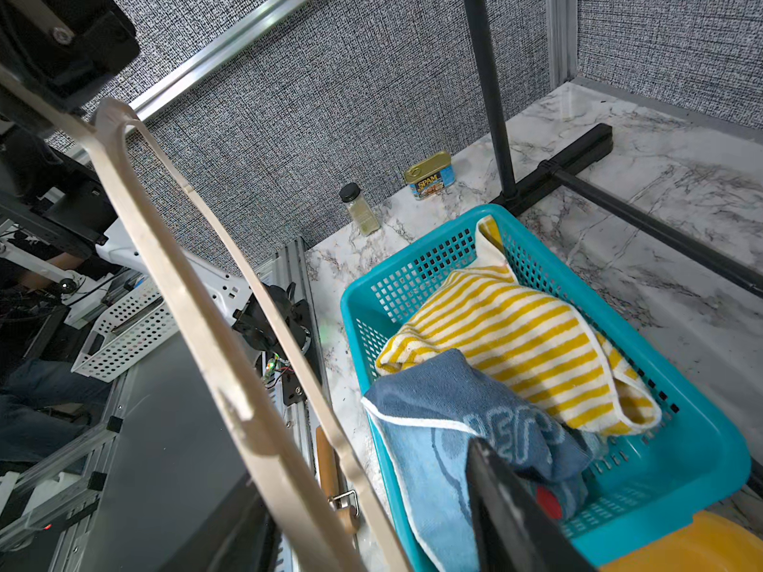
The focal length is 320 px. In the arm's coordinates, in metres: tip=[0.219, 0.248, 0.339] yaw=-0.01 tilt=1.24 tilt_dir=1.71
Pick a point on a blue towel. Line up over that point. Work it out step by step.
Blue towel: at (439, 403)
Spot straight below the gripper: (512, 556)
Error right in the image ≈ -0.021 m
Error up in the image ≈ 0.087 m
Image right, in the arm's axes = (cos(yaw), sin(yaw)) = (cos(-0.01), sin(-0.01)) = (1.000, -0.010)
Image up, in the arm's axes = (-sin(yaw), cos(yaw)) = (0.010, 1.000)
Move = error right × image right + error up × image up = -0.021 × (1.000, -0.010) + 0.087 × (0.010, 1.000) = (-0.020, 0.087) m
New position = tip + move = (0.219, 0.248) + (-0.020, 0.087) = (0.199, 0.335) m
Length of the move = √((-0.020)² + 0.087²) = 0.089 m
Lined up before the move (within 0.02 m)? 0.089 ≥ 0.02, so no
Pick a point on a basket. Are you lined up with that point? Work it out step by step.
Basket: at (645, 503)
Spot straight below the gripper: (512, 556)
Error right in the image ≈ 0.108 m
Error up in the image ≈ 0.018 m
Image right, in the arm's axes = (cos(yaw), sin(yaw)) = (cos(-0.01), sin(-0.01)) = (1.000, -0.010)
Image up, in the arm's axes = (-sin(yaw), cos(yaw)) = (0.010, 1.000)
Move = error right × image right + error up × image up = 0.108 × (1.000, -0.010) + 0.018 × (0.010, 1.000) = (0.108, 0.017) m
New position = tip + move = (0.219, 0.248) + (0.108, 0.017) = (0.327, 0.265) m
Length of the move = √(0.108² + 0.017²) = 0.109 m
Lined up (within 0.02 m)? 0.109 ≥ 0.02, so no
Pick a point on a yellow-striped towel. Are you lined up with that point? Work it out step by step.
Yellow-striped towel: at (521, 334)
Spot straight below the gripper: (512, 556)
Error right in the image ≈ 0.065 m
Error up in the image ≈ 0.167 m
Image right, in the arm's axes = (cos(yaw), sin(yaw)) = (cos(-0.01), sin(-0.01)) = (1.000, -0.010)
Image up, in the arm's axes = (-sin(yaw), cos(yaw)) = (0.010, 1.000)
Move = error right × image right + error up × image up = 0.065 × (1.000, -0.010) + 0.167 × (0.010, 1.000) = (0.067, 0.166) m
New position = tip + move = (0.219, 0.248) + (0.067, 0.166) = (0.286, 0.414) m
Length of the move = √(0.067² + 0.166²) = 0.179 m
Lined up (within 0.02 m)? 0.179 ≥ 0.02, so no
